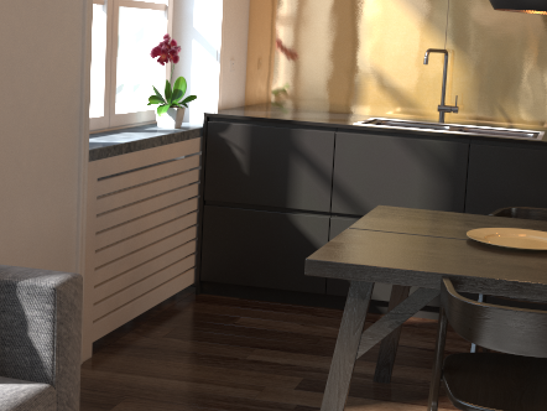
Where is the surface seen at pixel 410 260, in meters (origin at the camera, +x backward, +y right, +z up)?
(-3.10, 0.39, -0.16)

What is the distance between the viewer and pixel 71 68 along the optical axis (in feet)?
13.0

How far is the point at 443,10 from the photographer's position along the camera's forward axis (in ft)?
18.3

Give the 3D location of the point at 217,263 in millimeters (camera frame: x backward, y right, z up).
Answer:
(-5345, -267, -277)

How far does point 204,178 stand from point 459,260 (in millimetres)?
2372

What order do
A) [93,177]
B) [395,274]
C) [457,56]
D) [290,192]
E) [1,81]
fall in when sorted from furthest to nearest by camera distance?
[457,56], [290,192], [93,177], [1,81], [395,274]

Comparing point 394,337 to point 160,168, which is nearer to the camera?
point 394,337

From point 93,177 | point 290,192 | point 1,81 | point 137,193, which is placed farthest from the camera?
point 290,192

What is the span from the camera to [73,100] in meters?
4.01

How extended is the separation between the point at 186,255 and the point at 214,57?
3.25ft

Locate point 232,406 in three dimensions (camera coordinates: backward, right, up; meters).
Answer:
(-3.84, -0.14, -0.70)

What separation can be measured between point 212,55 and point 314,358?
1.76 meters

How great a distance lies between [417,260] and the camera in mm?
3102

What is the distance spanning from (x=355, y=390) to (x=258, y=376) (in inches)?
15.1

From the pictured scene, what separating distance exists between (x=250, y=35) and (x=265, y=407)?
259cm

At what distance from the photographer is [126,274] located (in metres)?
4.60

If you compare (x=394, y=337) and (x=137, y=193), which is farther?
(x=137, y=193)

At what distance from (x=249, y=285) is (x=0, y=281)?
2.59m

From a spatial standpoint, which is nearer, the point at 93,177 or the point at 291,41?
the point at 93,177

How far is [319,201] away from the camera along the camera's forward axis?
16.9 feet

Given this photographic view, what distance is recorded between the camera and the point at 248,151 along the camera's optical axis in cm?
523

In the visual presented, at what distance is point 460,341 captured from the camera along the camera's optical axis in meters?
4.78

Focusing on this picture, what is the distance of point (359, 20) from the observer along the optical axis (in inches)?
224
